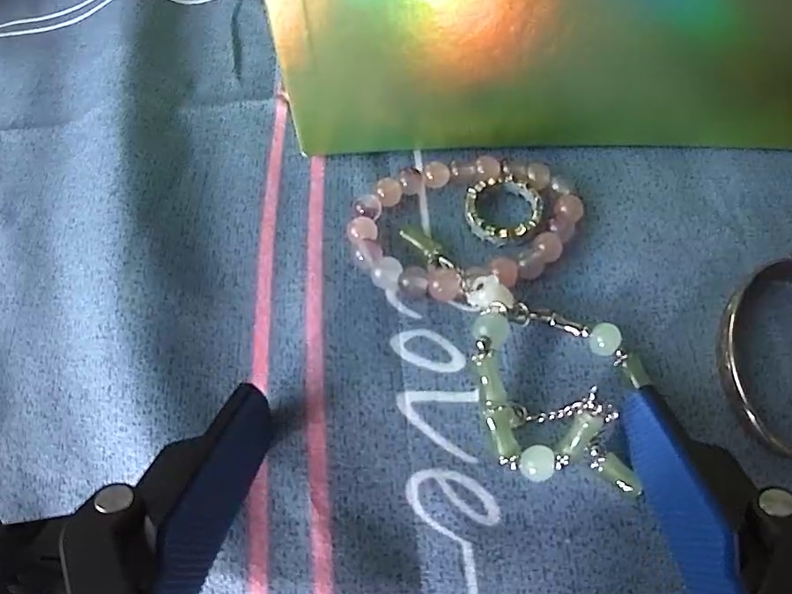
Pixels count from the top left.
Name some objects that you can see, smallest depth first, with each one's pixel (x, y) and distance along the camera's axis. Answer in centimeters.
beaded ring: [500, 417], 11.8 cm
pink beaded bracelet: [439, 279], 13.4 cm

